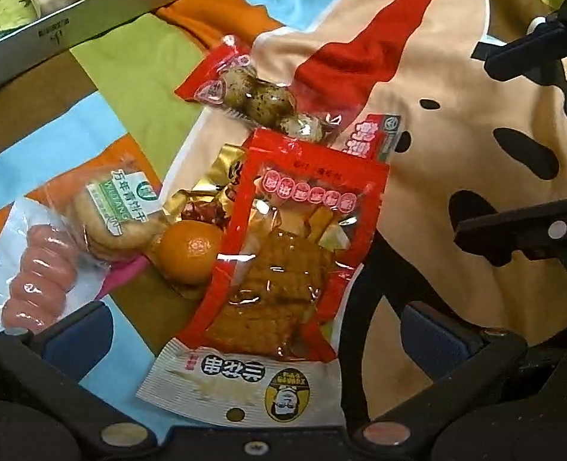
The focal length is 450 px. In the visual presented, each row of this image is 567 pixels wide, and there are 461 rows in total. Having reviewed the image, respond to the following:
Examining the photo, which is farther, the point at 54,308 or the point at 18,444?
the point at 54,308

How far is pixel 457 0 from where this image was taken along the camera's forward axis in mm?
293

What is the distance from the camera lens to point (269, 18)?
0.310 metres

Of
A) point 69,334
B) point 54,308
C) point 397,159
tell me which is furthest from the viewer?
point 397,159

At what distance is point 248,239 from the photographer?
0.221 meters

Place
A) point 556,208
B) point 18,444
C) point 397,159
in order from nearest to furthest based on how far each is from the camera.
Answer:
point 18,444 → point 556,208 → point 397,159

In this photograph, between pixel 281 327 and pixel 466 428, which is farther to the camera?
pixel 281 327

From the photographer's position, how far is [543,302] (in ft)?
0.621

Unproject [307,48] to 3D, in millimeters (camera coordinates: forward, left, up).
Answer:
(299, -18, 128)

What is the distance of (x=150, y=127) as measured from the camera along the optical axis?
0.268 meters

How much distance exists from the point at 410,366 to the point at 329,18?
26.4 centimetres

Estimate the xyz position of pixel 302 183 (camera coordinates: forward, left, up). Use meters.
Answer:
(0.246, -0.010, 0.026)

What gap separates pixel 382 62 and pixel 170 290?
0.208 m

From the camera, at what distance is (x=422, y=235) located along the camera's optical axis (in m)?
0.234

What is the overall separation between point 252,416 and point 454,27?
27.9 centimetres

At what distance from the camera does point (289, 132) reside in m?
0.271

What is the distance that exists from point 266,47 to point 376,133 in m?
0.101

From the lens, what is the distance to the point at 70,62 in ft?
0.895

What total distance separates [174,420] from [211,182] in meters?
0.145

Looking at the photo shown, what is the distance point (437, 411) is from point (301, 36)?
29.6cm

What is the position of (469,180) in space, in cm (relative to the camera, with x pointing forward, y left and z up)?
(23.5, -10.5, 2.7)

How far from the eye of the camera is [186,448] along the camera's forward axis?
2.29 inches

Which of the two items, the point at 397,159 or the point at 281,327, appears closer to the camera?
the point at 281,327
